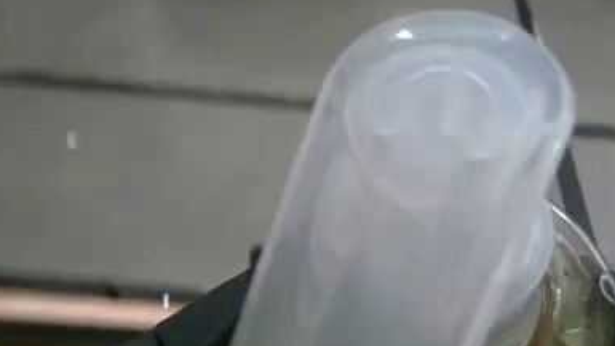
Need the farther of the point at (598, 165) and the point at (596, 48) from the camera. The point at (596, 48)
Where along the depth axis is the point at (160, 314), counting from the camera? Roughly 37 centimeters
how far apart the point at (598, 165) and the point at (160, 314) Roughly 163 centimeters
